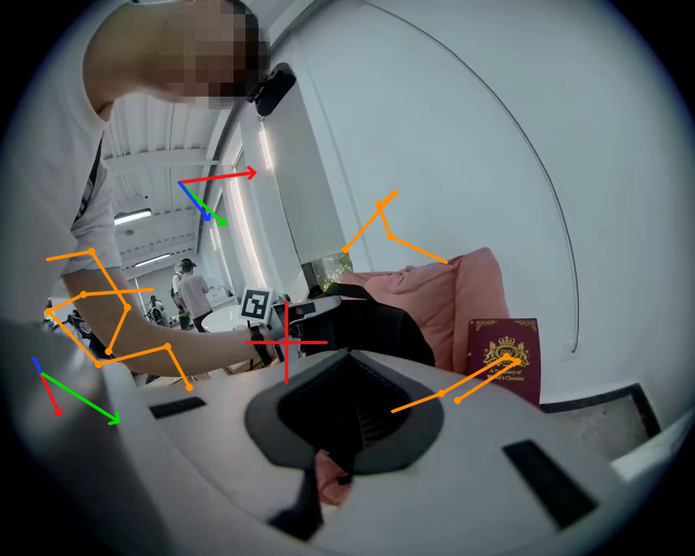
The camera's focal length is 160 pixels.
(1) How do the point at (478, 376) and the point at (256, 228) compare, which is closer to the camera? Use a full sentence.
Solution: In the comparison between the point at (478, 376) and the point at (256, 228), the closer to the camera is the point at (478, 376).
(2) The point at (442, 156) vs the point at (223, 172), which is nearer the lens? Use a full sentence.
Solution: Of the point at (442, 156) and the point at (223, 172), the lower depth value goes to the point at (442, 156).
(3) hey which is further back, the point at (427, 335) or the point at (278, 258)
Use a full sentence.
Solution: Depth comparison of the point at (427, 335) and the point at (278, 258): the farther is the point at (278, 258).
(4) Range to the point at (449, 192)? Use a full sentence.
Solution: The distance between the lens and the point at (449, 192) is 48.1 cm.
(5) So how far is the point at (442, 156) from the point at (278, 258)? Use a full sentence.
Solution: The direct distance between the point at (442, 156) and the point at (278, 258) works out to 129.6 cm.
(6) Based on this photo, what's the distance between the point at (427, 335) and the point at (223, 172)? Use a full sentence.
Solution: The distance of the point at (427, 335) from the point at (223, 172) is about 286.1 cm.
